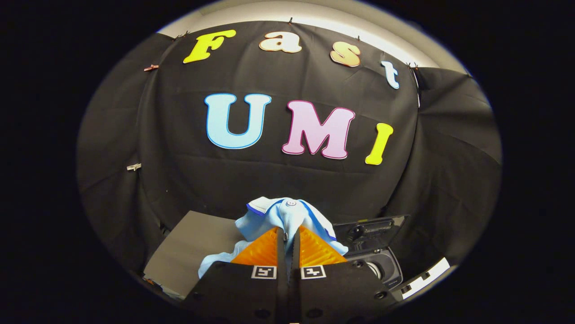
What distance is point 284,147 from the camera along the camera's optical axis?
0.715 meters

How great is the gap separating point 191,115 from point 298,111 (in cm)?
54.9

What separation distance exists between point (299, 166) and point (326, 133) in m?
0.238

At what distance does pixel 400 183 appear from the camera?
0.873 meters

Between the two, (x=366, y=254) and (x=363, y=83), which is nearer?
(x=366, y=254)

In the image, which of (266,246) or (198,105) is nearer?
(266,246)

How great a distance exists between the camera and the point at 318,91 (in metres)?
0.637

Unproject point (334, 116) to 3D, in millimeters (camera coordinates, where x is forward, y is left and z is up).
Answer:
(689, -229, 303)

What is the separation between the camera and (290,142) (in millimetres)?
710

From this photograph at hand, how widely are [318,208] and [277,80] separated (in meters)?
0.845

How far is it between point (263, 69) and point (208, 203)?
0.905 meters

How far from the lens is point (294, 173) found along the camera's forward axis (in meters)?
0.766

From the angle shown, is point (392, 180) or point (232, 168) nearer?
point (232, 168)

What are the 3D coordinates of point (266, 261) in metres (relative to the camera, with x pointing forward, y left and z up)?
(0.078, 0.016, -0.070)

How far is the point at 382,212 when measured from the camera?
3.129ft

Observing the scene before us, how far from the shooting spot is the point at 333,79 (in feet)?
2.030

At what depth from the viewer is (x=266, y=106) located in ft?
2.085
